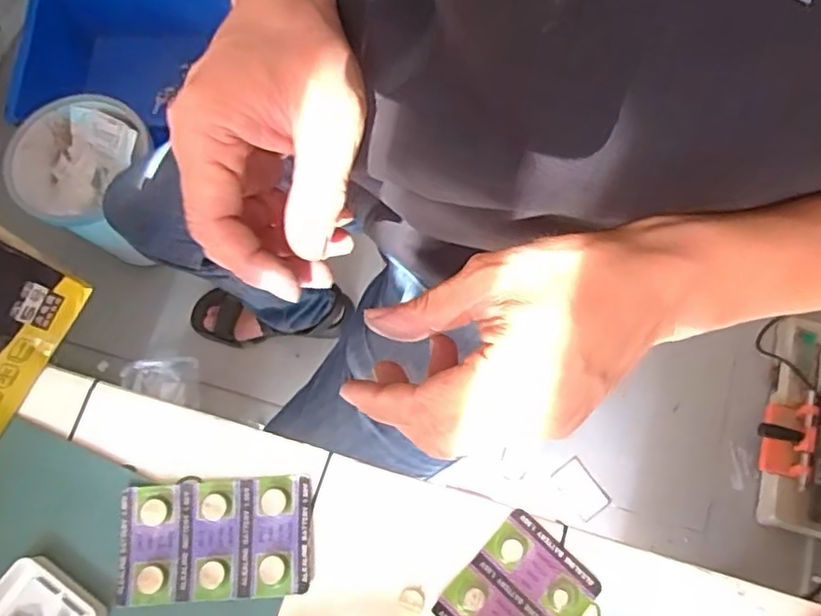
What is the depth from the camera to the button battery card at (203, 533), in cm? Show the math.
Edges: (120, 543), (311, 538)
True span across the view ≈ 8.5 cm
Apparent span = √((311 − 120)² + (543 − 538)²) = 191 px
Focal length ≈ 610 px
Distance = focal length × true span ÷ apparent span = 610 × 8.5 ÷ 191 = 27.1 cm
